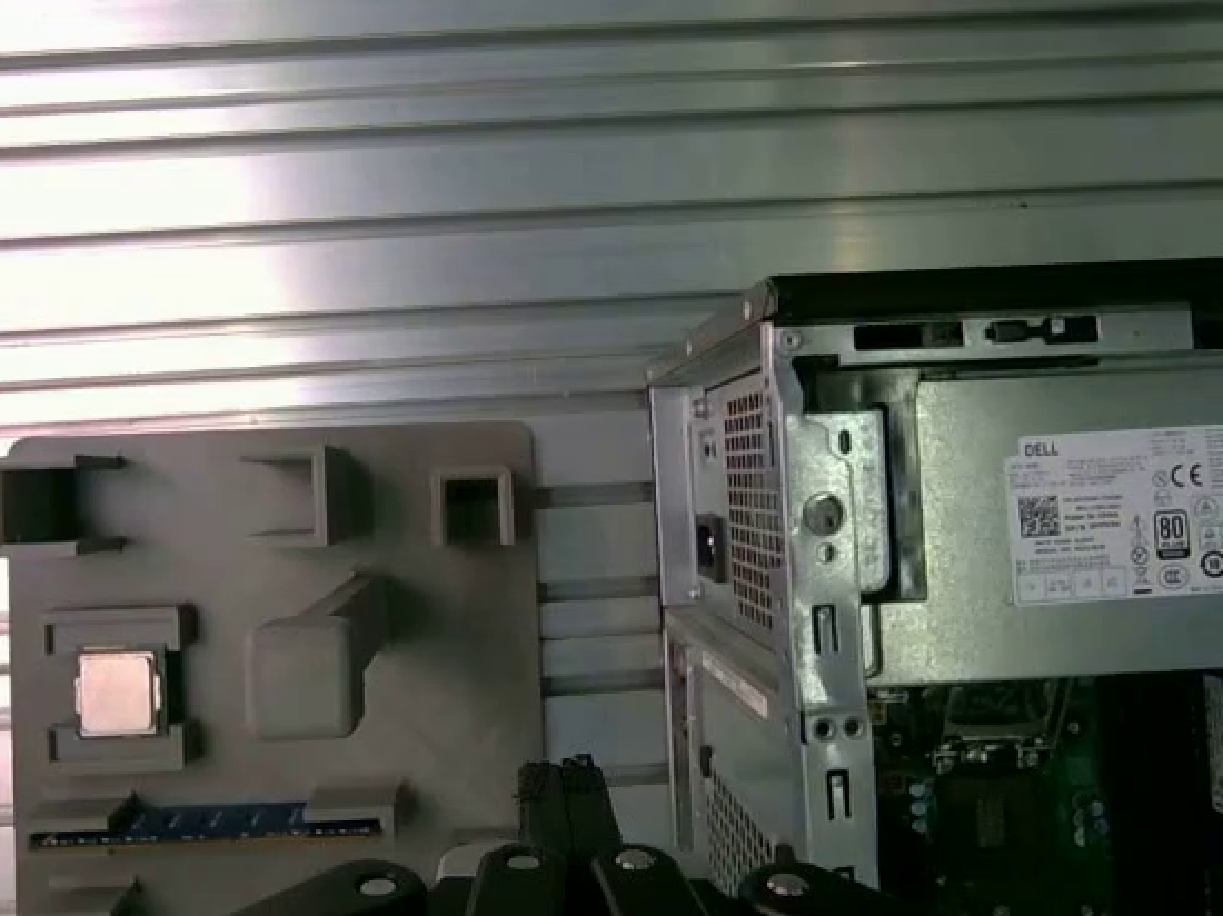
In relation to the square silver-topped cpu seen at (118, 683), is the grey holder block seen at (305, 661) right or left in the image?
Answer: right
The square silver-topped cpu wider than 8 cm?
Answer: no
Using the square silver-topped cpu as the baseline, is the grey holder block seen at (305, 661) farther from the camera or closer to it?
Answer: closer
